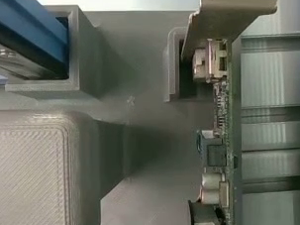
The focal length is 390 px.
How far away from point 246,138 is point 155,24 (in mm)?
81

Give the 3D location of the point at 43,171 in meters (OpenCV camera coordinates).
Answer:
(-0.020, 0.011, 0.075)

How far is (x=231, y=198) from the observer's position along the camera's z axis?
0.131 metres

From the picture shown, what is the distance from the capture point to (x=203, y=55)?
154mm

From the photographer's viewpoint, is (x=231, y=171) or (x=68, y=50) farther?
(x=68, y=50)

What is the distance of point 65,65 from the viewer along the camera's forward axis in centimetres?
18.0

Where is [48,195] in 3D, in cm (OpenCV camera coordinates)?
(-1.9, 1.6, 7.5)

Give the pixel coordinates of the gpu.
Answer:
[218,132]

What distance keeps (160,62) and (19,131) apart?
0.148 m

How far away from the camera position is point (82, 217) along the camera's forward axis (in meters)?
0.077

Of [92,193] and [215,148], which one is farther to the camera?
[215,148]

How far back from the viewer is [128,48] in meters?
0.219

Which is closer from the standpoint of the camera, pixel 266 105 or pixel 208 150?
pixel 208 150

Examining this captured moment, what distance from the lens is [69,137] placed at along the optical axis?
7.6 centimetres

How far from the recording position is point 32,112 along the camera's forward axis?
78mm

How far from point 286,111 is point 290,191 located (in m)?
0.046

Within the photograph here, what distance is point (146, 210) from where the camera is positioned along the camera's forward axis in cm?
21.4

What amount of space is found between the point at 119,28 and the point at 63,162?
15.5 cm
